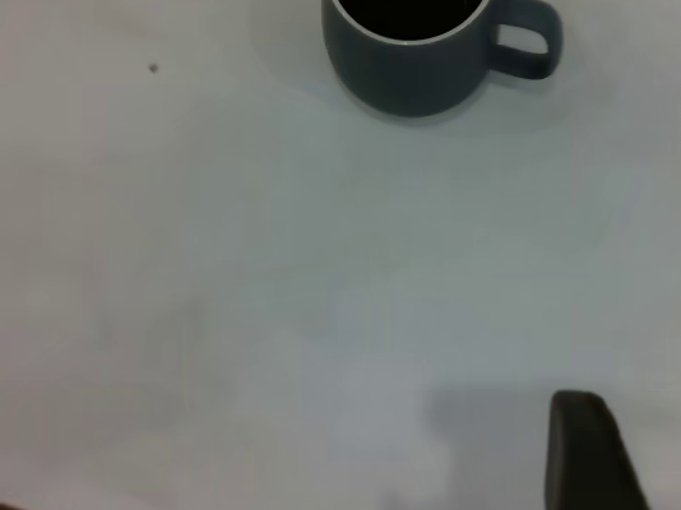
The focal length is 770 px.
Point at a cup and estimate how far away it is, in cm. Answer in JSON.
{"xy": [401, 77], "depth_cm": 39.7}
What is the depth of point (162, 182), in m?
0.439
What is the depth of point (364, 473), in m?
0.403
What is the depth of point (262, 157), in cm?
44.3
